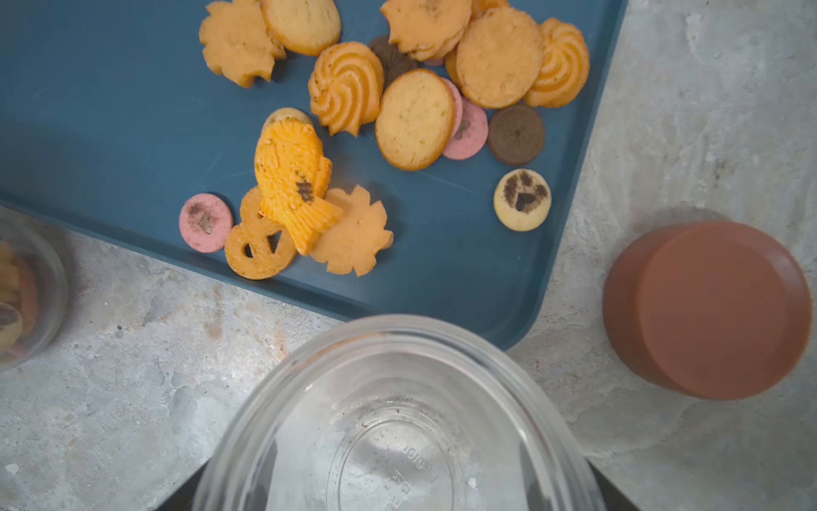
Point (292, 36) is 2 cm above the table.
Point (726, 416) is 0 cm above the table.
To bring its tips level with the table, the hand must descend 7 cm.
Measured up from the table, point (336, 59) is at 3 cm.
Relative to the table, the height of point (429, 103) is 3 cm.
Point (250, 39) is 2 cm above the table.
